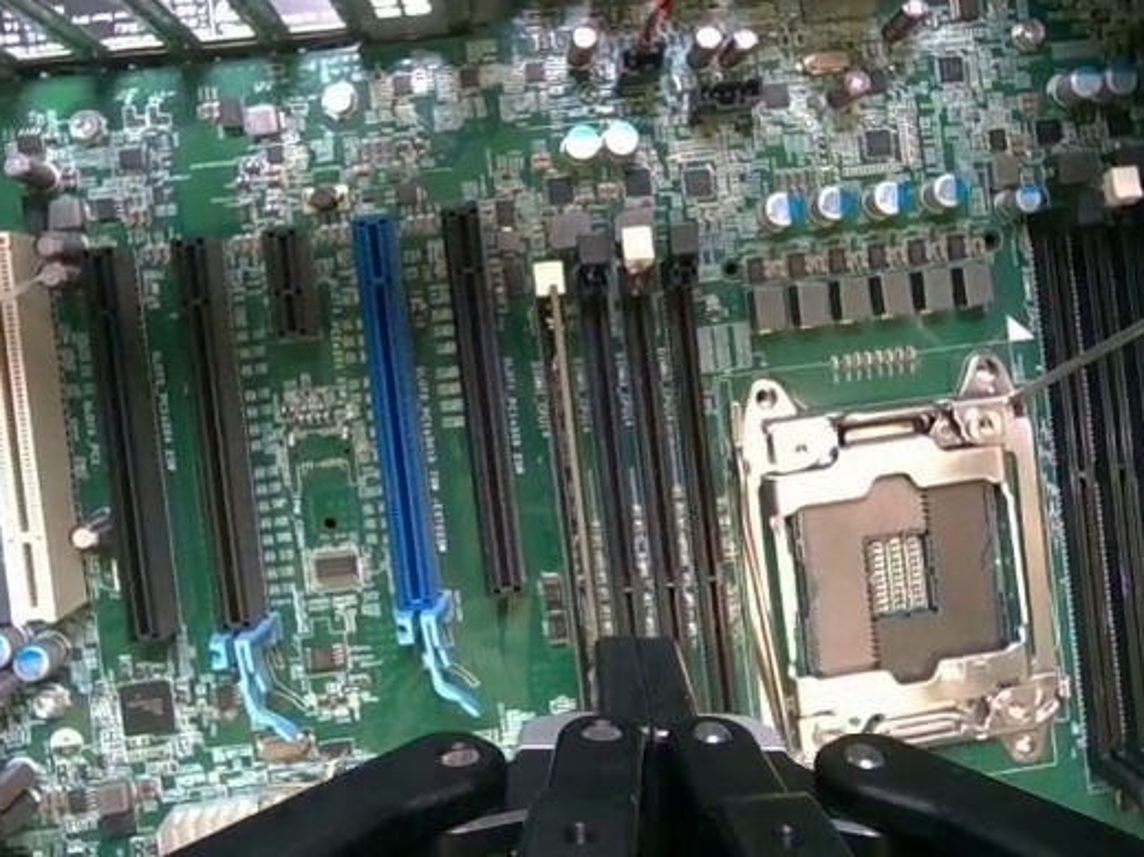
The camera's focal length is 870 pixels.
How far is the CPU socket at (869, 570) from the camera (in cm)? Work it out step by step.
Physical span ≈ 7.7 cm
Edges: (748, 582), (1046, 554)
Span in pixels = √((1046 - 748)² + (582 - 554)²) = 299 px
Depth = focal length × physical span / span in pixels = 870 × 7.7 / 299 = 22.4 cm
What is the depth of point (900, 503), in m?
0.213
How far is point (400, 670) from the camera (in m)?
0.207
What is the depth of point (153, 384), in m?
0.203
